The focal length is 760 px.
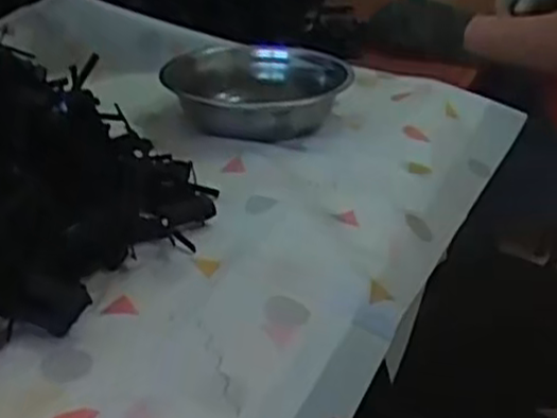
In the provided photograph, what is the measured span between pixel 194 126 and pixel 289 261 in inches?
10.66

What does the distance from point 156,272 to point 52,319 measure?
100mm

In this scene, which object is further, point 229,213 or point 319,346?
point 229,213

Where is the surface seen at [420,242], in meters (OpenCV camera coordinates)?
(0.121, 0.029, 0.650)

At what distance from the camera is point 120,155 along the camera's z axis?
67.1 cm

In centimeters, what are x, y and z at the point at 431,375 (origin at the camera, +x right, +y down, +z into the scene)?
(22.0, 23.9, 109.7)

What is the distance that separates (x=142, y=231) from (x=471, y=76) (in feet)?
2.028

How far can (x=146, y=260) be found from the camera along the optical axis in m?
0.591

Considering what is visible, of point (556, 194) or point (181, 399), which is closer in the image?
point (181, 399)

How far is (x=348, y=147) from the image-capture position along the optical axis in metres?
0.777

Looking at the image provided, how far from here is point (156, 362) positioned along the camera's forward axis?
1.580 feet

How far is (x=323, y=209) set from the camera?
0.645 m

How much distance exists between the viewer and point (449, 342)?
1.045m

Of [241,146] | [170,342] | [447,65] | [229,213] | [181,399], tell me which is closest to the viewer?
[181,399]

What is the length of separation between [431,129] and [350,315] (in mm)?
353

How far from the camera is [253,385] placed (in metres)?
0.465

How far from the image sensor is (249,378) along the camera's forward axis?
467 millimetres

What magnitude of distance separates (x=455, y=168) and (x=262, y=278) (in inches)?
12.56

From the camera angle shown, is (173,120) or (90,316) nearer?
(90,316)

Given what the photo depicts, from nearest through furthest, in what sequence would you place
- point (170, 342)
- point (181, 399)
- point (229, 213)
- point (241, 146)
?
1. point (181, 399)
2. point (170, 342)
3. point (229, 213)
4. point (241, 146)

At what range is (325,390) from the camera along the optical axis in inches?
18.71

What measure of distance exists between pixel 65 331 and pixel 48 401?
6.6 centimetres

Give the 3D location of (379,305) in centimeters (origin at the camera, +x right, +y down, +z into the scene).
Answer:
(7.2, 6.9, 54.7)
